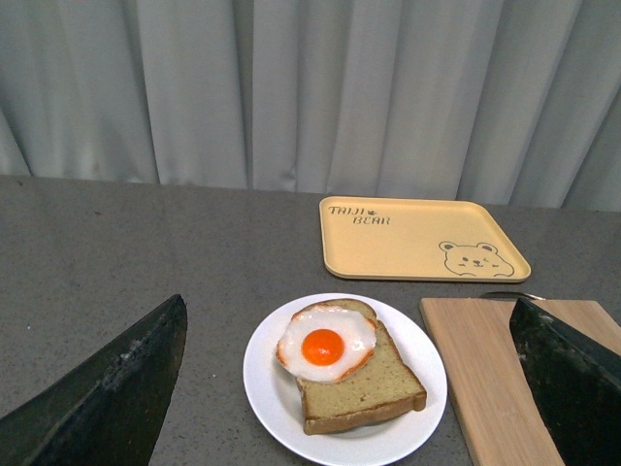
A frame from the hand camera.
Compute the offset of the egg from the fingertips (where they meet when closed) in the camera frame, x right, y down, z forward, in mm.
[5, 81, 264]
